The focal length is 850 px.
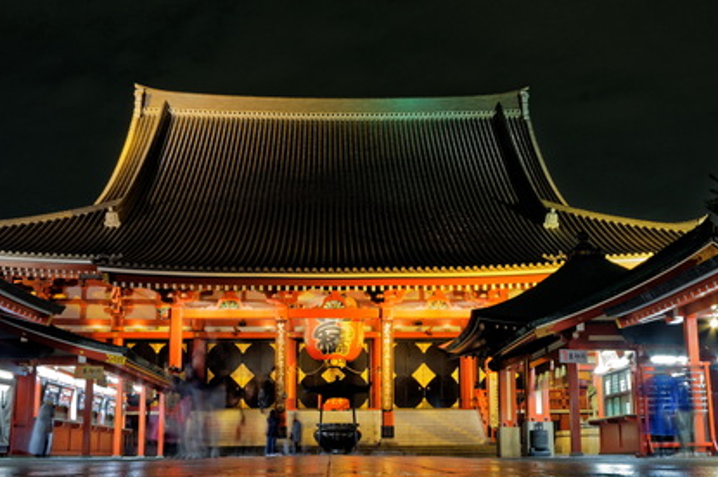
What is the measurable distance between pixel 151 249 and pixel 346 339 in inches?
211

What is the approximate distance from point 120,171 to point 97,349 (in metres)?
10.5

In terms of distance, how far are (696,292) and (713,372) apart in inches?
126

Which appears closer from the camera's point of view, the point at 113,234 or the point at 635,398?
the point at 635,398

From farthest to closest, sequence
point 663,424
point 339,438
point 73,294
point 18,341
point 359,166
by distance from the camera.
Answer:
point 359,166 → point 73,294 → point 339,438 → point 18,341 → point 663,424

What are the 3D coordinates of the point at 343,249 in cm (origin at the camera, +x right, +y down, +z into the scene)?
(-39, 29, 2146)

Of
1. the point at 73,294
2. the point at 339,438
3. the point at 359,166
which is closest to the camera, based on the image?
the point at 339,438

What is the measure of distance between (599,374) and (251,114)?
49.9ft

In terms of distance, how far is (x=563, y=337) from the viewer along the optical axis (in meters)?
14.0

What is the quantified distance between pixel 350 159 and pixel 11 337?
14.0m

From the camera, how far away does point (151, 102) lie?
2788 centimetres

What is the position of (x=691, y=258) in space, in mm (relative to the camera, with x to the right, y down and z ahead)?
(4769, 287, 12176)

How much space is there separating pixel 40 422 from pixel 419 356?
11.8m

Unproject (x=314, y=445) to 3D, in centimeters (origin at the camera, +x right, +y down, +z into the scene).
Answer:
(-110, 507, 2067)

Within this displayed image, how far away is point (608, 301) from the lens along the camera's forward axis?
43.3 ft

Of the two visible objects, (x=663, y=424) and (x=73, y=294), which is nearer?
(x=663, y=424)

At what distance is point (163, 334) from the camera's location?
76.4 ft

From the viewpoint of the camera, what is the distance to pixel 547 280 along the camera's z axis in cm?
1681

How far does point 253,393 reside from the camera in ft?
79.5

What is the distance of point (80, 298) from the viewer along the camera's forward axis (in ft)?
72.7

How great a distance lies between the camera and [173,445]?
885 inches

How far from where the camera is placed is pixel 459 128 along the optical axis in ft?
91.6

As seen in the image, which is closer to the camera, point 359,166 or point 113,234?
point 113,234
